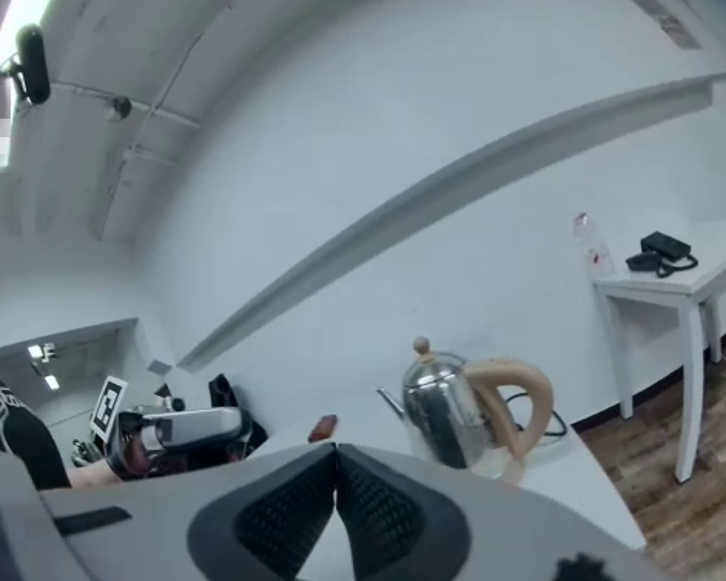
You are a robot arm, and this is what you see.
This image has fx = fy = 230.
From the look of it, the kettle at [452, 406] is 25 cm from the camera.
Between the point at [490, 418] and the point at [262, 318], the one that comes first in depth is the point at [490, 418].
The z-distance from the camera to the point at [318, 179] is 114 cm.
The camera is separated from the point at [184, 156] by 156 cm.
